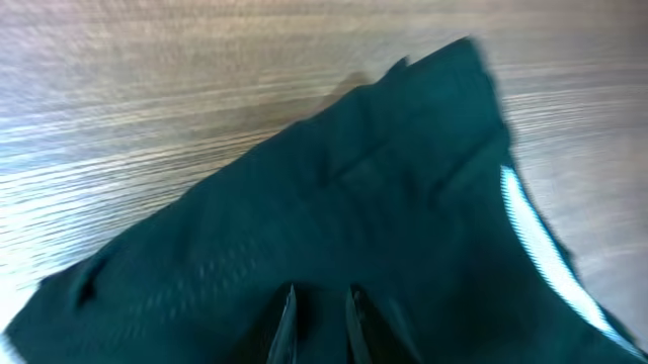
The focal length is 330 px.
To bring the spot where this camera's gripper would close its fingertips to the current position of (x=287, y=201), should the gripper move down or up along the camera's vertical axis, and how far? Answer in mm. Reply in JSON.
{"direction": "up", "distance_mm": 23}

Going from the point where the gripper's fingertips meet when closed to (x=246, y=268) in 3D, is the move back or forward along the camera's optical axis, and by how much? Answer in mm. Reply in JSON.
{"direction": "forward", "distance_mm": 72}

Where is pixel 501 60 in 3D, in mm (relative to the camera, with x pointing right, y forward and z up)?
(139, 255, 96)

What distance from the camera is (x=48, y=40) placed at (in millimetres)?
154

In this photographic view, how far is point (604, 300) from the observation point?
25.9cm

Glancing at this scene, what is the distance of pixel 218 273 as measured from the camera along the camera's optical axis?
6.38 inches

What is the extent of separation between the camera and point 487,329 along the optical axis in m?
0.212

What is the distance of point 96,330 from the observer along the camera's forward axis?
14.3 cm

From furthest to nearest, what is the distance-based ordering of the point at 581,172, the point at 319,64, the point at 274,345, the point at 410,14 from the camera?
the point at 581,172 → the point at 410,14 → the point at 319,64 → the point at 274,345

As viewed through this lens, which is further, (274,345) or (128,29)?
(128,29)

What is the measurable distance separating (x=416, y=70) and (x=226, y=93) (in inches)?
4.91

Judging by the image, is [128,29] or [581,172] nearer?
[128,29]

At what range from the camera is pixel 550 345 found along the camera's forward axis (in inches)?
8.70

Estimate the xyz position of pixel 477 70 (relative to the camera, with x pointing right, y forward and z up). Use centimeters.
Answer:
(11.3, 24.1, 8.3)

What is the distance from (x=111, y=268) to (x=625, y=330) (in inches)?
13.65

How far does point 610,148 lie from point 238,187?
320 mm

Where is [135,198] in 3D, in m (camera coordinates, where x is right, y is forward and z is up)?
(-0.092, 0.158, -0.008)

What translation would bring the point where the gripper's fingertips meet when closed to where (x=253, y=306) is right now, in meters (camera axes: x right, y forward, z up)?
(-0.035, 0.071, -0.029)

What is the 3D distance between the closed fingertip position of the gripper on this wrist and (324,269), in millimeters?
89

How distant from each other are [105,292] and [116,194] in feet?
0.147

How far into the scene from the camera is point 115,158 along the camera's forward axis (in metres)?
0.158

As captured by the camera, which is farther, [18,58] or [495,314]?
[495,314]

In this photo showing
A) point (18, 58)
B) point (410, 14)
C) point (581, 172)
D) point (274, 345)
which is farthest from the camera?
point (581, 172)

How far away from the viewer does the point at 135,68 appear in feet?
0.544

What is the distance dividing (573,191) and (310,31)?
241 millimetres

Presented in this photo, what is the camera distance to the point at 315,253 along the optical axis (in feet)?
0.598

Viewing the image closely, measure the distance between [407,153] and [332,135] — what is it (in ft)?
0.169
